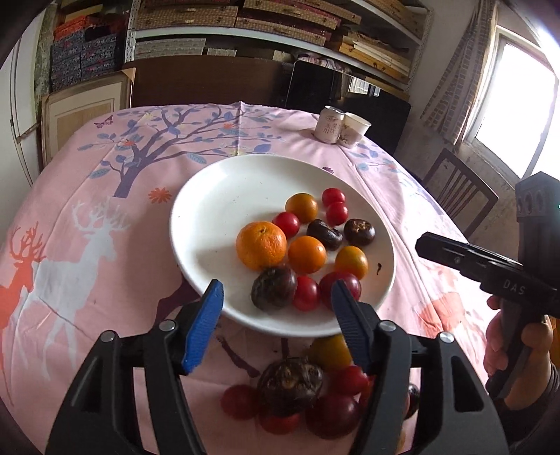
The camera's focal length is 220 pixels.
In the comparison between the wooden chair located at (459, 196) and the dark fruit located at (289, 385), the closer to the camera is the dark fruit.
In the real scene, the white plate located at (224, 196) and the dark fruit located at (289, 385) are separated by 222 mm, point to point.
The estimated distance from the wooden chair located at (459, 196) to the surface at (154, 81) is 1591 mm.
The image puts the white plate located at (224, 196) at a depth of 265 mm.
